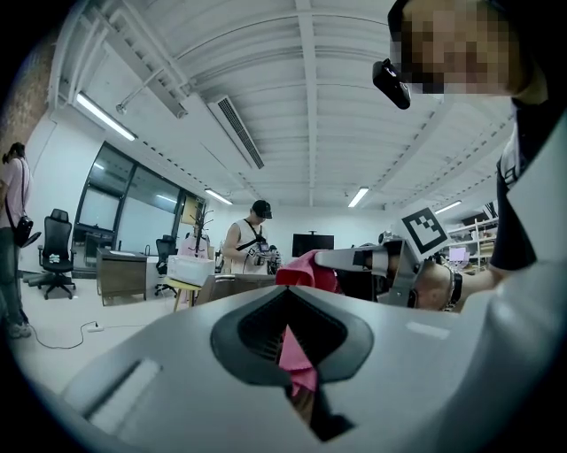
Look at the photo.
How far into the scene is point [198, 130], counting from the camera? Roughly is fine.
Approximately 1.92 m.
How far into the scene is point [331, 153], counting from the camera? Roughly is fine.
Approximately 2.60 m.
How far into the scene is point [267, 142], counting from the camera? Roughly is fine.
Approximately 2.52 m.
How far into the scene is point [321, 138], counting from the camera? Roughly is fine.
Approximately 2.28 m.
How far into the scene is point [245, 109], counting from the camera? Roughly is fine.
Approximately 1.82 m.
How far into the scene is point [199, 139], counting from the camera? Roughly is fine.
Approximately 2.11 m.
